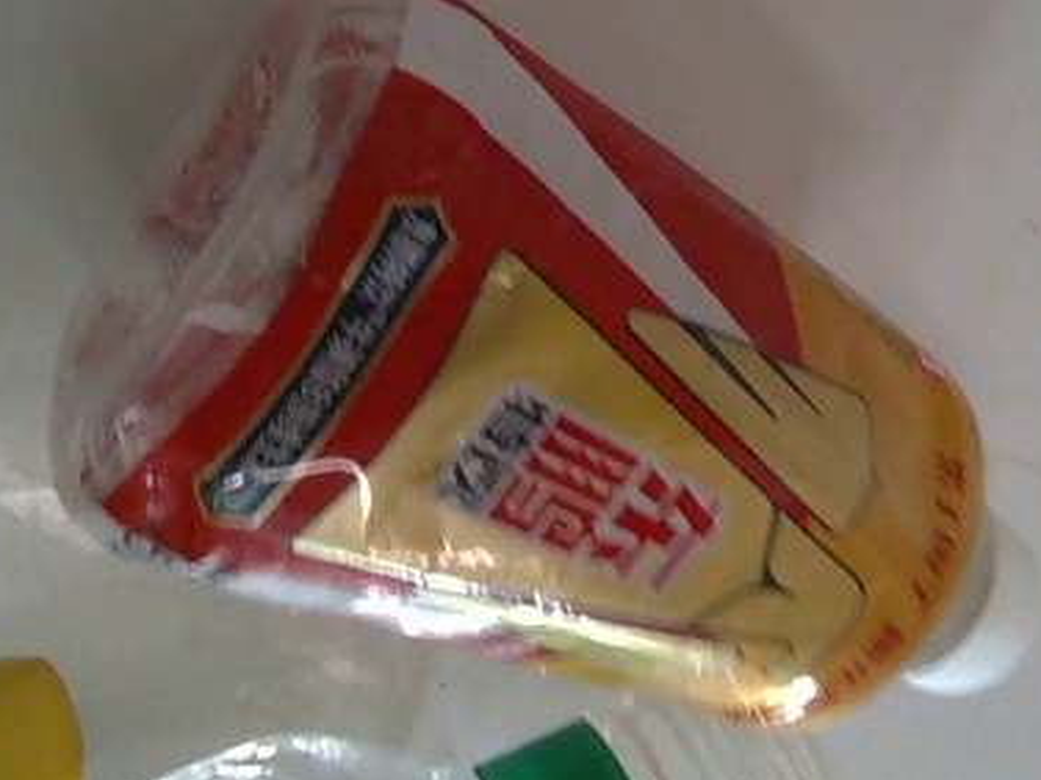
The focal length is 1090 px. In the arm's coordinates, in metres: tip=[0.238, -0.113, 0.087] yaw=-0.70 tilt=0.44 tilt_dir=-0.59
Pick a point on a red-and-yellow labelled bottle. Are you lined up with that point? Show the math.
Red-and-yellow labelled bottle: at (535, 446)
Where the gripper would land: (551, 621)
Gap right in the picture ≈ -0.001 m
Gap up in the picture ≈ 0.020 m
Picture right, in the arm's axes = (cos(yaw), sin(yaw)) = (cos(-0.70), sin(-0.70)) = (0.765, -0.644)
Picture up, in the arm's axes = (-sin(yaw), cos(yaw)) = (0.644, 0.765)
Move = gap right * picture right + gap up * picture up = -0.001 * (0.765, -0.644) + 0.020 * (0.644, 0.765) = (0.012, 0.016) m
Goal = tip + move = (0.238, -0.113) + (0.012, 0.016) = (0.250, -0.097) m
Length of the move = sqrt(0.012^2 + 0.016^2) = 0.02000 m
Lined up (within 0.02 m)? 0.02000 >= 0.02, so no
